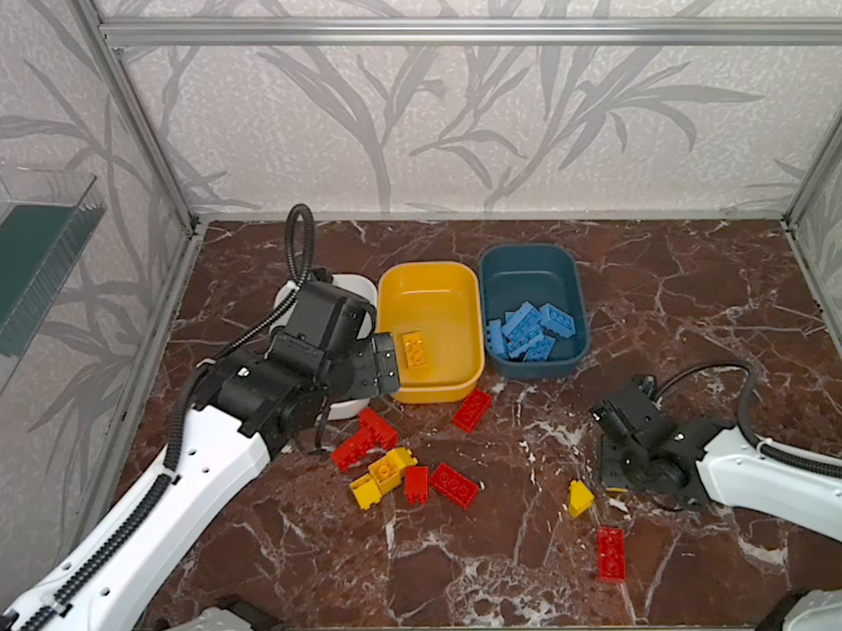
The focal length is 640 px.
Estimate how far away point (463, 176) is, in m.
1.208
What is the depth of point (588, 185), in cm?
122.5
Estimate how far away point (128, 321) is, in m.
1.086
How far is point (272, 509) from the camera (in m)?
0.879
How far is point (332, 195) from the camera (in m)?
1.241
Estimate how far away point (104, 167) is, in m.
1.015
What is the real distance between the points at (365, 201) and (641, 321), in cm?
56.3
